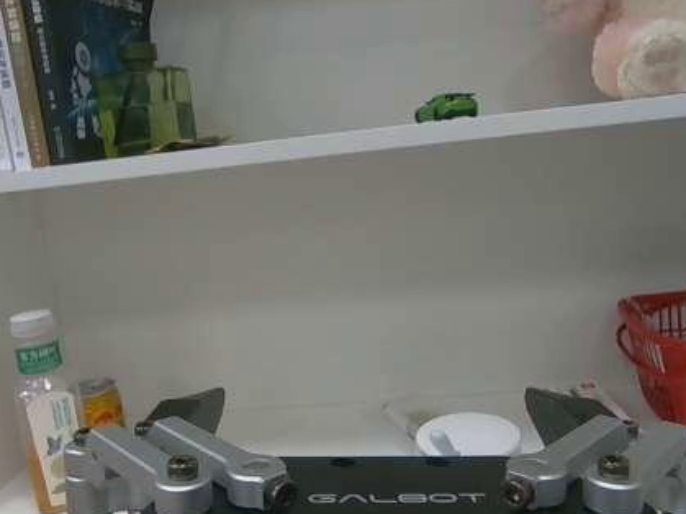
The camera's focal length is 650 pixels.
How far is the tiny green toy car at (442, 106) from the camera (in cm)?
62.7
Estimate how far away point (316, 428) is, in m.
0.78
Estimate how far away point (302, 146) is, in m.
0.55
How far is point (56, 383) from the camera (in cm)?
64.2
